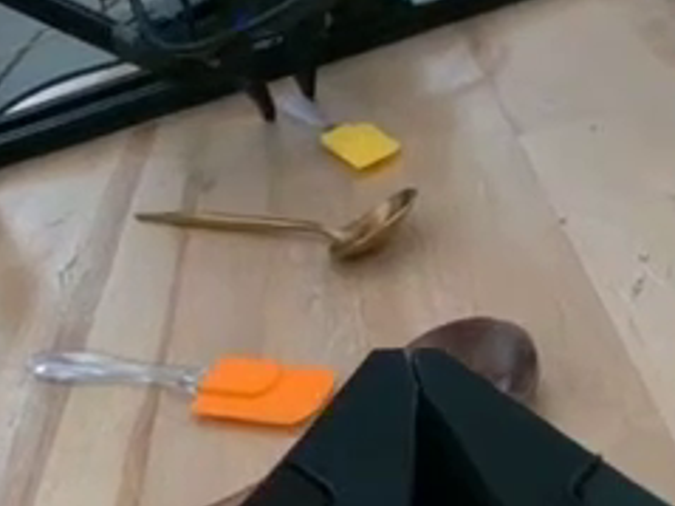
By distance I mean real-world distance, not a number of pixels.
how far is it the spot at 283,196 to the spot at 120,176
16.1cm
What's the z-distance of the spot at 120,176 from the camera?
63.0cm
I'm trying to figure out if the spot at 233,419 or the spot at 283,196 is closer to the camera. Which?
the spot at 233,419
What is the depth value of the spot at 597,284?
36.9cm
